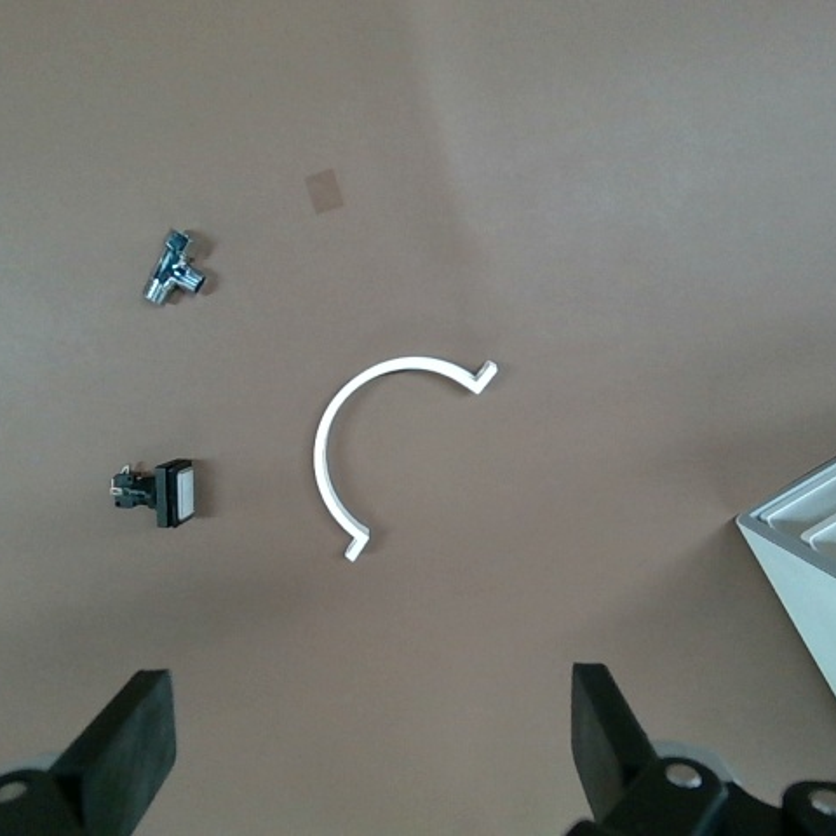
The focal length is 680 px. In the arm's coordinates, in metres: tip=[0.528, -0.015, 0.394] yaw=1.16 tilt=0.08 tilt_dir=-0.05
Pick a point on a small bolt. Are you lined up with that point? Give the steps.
Small bolt: at (828, 802)
Going straight down, the gripper lands at: (391, 420)
Offset right in the image ≈ 0.067 m
Offset up in the image ≈ 0.018 m (measured parallel to the ground, though from here the point appears below the landing spot)
Image right, in the arm's axes = (cos(yaw), sin(yaw)) = (cos(1.16), sin(1.16)) = (0.399, 0.917)
Image up, in the arm's axes = (-sin(yaw), cos(yaw)) = (-0.917, 0.399)
Move = offset right × image right + offset up × image up = 0.067 × (0.399, 0.917) + 0.018 × (-0.917, 0.399) = (0.010, 0.069) m
New position = tip + move = (0.528, -0.015) + (0.010, 0.069) = (0.538, 0.054) m
Distance to move = √(0.010² + 0.069²) = 0.070 m
Lined up (within 0.02 m)? 0.070 ≥ 0.02, so no
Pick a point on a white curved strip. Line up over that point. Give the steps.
White curved strip: at (406, 364)
Going straight down, the gripper lands at: (391, 420)
Offset right in the image ≈ 0.014 m
Offset up in the image ≈ 0.045 m
Image right, in the arm's axes = (cos(yaw), sin(yaw)) = (cos(1.16), sin(1.16)) = (0.399, 0.917)
Image up, in the arm's axes = (-sin(yaw), cos(yaw)) = (-0.917, 0.399)
Move = offset right × image right + offset up × image up = 0.014 × (0.399, 0.917) + 0.045 × (-0.917, 0.399) = (-0.036, 0.031) m
New position = tip + move = (0.528, -0.015) + (-0.036, 0.031) = (0.492, 0.016) m
Distance to move = √((-0.036)² + 0.031²) = 0.048 m
Lined up already (within 0.02 m)? 0.048 ≥ 0.02, so no
